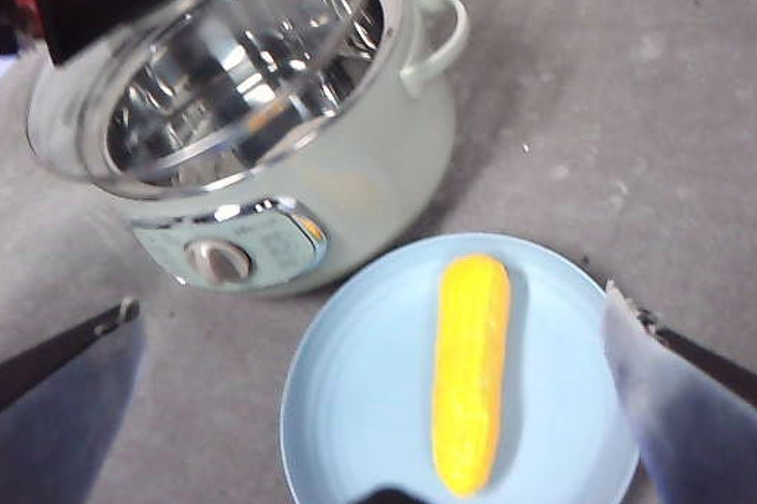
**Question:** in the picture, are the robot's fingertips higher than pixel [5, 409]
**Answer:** Yes

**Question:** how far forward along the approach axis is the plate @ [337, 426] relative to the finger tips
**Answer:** Approx. 19.4 centimetres

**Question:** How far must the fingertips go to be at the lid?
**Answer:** Approx. 41.9 centimetres

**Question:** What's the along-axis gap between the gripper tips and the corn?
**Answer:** Approx. 17.3 centimetres

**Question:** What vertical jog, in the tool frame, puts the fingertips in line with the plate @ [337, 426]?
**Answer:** 19.5 centimetres down

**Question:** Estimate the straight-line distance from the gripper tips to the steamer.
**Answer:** Approx. 25.1 centimetres

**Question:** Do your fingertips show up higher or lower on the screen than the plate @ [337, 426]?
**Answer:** Higher

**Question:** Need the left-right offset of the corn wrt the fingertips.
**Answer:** 4.9 centimetres right

